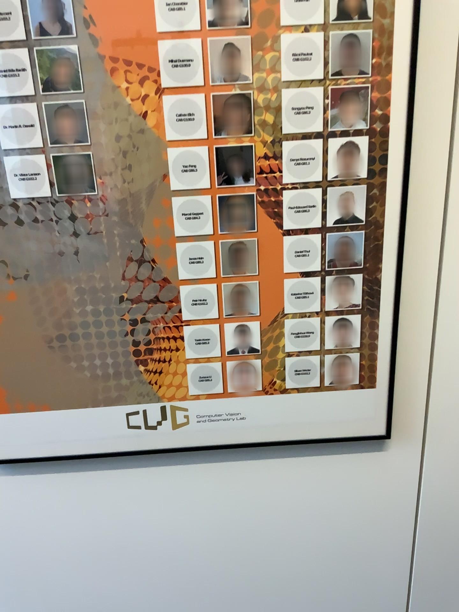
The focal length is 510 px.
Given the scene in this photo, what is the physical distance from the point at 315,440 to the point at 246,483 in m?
0.20

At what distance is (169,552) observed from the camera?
128 centimetres

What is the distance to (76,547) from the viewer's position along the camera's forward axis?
126 cm

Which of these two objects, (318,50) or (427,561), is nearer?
(318,50)

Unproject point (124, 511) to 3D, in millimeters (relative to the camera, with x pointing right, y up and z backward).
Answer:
(-251, -512, -1229)

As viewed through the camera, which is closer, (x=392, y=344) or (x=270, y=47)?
(x=270, y=47)

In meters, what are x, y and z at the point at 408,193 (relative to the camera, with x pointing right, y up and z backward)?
(0.36, 0.21, -1.01)

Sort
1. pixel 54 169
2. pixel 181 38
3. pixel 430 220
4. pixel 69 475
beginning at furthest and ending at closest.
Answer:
pixel 69 475
pixel 430 220
pixel 54 169
pixel 181 38

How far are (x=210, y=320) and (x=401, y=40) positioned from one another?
2.06 feet

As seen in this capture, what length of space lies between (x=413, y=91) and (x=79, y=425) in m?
0.97

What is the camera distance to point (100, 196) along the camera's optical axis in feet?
3.16

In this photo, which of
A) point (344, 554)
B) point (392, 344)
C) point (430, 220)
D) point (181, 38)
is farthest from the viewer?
point (344, 554)

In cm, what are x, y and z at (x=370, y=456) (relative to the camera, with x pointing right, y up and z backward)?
(34, -37, -121)

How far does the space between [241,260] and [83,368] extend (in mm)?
407

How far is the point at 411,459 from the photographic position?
3.99 feet

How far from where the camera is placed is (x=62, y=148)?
94cm

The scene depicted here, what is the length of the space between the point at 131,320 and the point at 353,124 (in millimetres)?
577

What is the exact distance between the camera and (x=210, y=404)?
3.68 feet

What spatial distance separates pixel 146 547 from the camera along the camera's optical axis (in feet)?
4.17

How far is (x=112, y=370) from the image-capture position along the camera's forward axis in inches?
42.8

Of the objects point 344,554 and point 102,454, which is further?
point 344,554

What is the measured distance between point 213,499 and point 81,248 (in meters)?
0.67

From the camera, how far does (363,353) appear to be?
1098 millimetres
